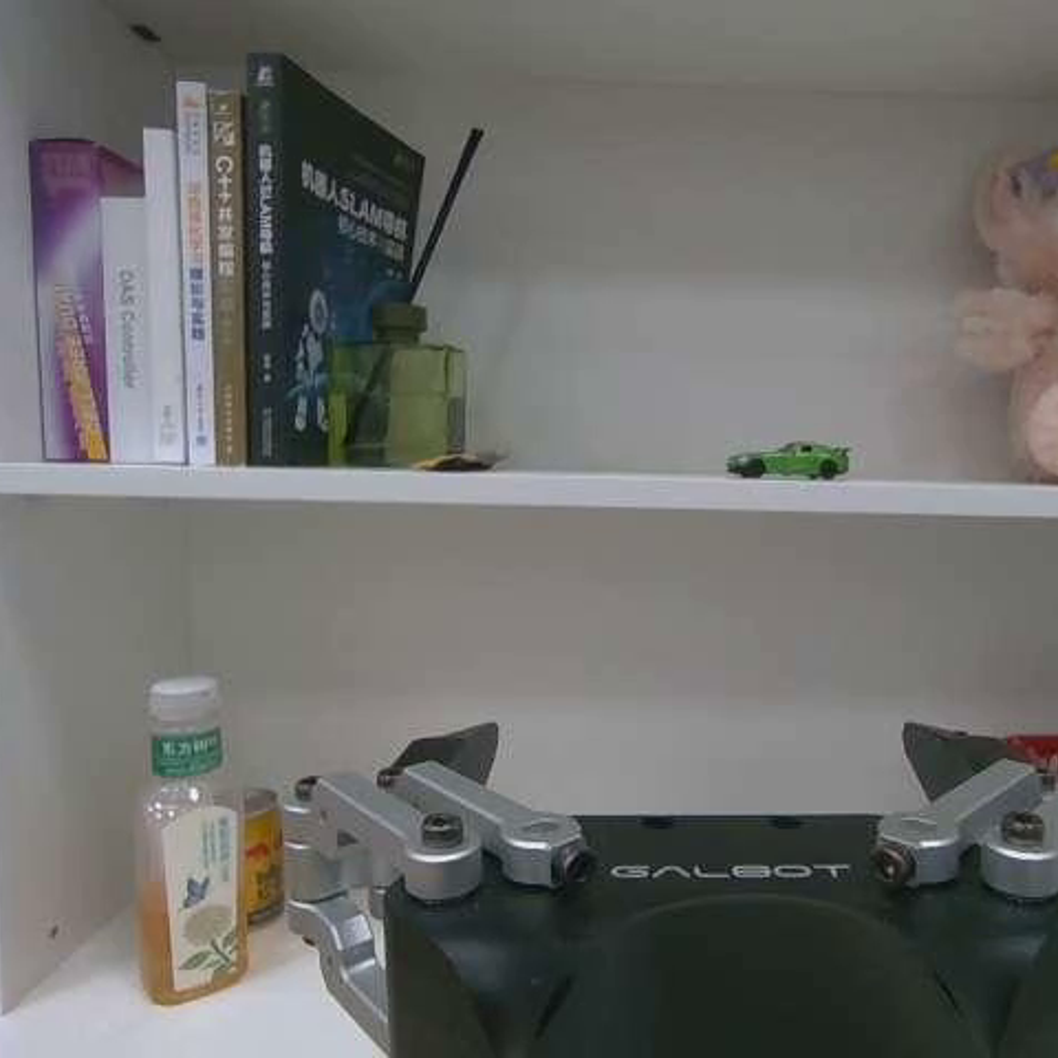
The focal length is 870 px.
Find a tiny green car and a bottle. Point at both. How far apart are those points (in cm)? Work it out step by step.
Tiny green car: at (794, 461), depth ≈ 57.3 cm
Bottle: at (186, 821), depth ≈ 54.4 cm
Offset in the image plane ≈ 45.0 cm
Depth offset = 57.3 - 54.4 = 2.9 cm
Distance = √(offset in the image plane² + depth offset²) = √(45.0² + 2.9²) = 45.1 cm
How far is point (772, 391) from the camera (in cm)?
75.1
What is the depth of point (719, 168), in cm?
73.0
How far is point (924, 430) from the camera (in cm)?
75.8
